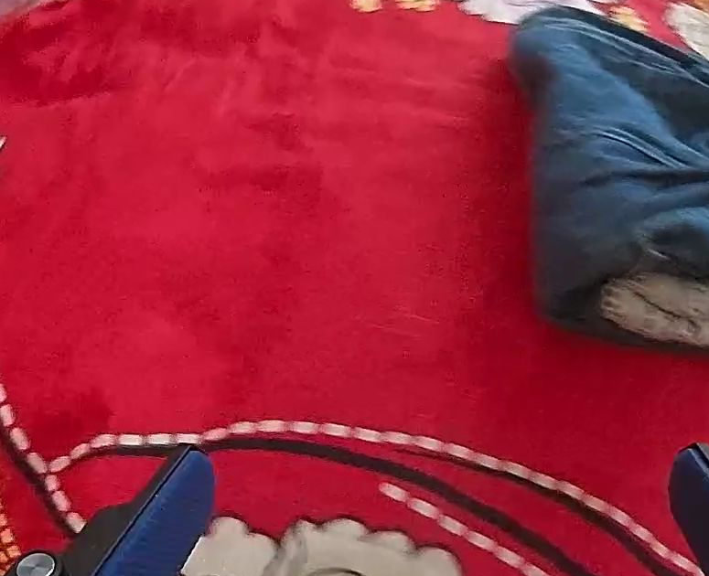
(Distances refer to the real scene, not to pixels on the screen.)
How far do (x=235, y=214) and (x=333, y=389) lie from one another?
0.084m

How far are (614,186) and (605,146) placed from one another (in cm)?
2.1

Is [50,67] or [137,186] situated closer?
[137,186]

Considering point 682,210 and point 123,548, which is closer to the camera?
point 123,548

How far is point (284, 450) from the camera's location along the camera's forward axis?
0.154 metres

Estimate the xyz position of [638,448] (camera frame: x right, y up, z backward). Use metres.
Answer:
(0.089, -0.051, -0.158)

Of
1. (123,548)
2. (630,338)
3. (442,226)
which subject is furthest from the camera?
(442,226)

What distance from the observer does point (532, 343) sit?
0.181m

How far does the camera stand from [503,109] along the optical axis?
0.878 ft

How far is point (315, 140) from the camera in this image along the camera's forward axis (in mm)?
246

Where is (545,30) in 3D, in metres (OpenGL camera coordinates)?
(0.088, 0.125, -0.239)

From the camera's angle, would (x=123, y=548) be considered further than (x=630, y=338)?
No

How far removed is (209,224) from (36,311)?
7.3 centimetres

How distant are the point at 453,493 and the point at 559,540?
0.034 metres

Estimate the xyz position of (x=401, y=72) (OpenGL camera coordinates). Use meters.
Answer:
(0.022, 0.115, -0.285)

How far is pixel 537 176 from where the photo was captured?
0.612 ft

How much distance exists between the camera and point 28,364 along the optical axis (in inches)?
6.28

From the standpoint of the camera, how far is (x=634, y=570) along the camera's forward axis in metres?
0.133

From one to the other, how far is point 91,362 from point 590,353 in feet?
0.540

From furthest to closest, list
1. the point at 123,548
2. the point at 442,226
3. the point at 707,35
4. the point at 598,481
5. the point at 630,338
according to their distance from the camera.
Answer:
the point at 707,35, the point at 442,226, the point at 630,338, the point at 598,481, the point at 123,548

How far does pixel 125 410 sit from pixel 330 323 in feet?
0.234

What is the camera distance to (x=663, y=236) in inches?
5.95

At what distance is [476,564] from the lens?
136mm
